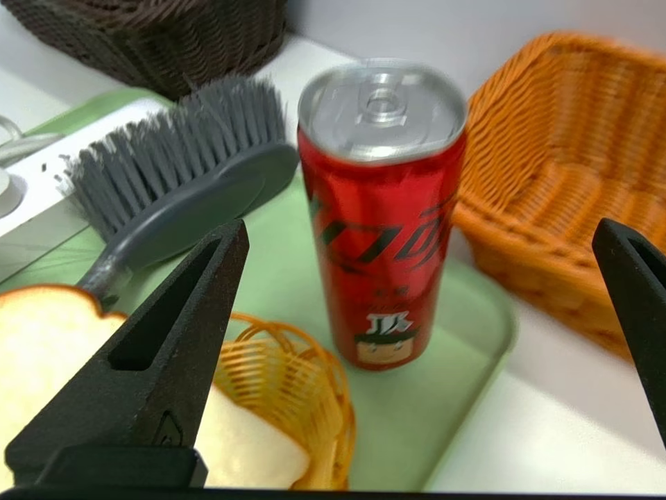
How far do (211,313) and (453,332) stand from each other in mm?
186

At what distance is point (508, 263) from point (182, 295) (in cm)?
19.3

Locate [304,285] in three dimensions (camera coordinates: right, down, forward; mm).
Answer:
(-17, 22, 280)

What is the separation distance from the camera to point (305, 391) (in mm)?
199

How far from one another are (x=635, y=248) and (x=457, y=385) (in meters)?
0.155

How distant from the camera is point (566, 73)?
0.954ft

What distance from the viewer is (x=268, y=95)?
0.316 metres

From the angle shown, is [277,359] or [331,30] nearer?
[277,359]

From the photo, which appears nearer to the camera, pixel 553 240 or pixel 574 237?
pixel 553 240

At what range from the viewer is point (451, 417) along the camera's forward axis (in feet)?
0.738

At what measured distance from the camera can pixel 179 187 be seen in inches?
10.64

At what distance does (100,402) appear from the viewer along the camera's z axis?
0.070 m

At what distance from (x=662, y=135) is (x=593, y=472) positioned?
0.714 ft

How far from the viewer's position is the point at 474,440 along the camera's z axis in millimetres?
218

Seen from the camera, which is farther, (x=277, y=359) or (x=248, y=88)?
(x=248, y=88)

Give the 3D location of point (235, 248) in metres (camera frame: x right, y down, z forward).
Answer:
(-0.023, 0.000, 0.113)

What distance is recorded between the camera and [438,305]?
265 millimetres

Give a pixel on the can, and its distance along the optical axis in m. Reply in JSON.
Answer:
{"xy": [381, 209], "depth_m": 0.141}
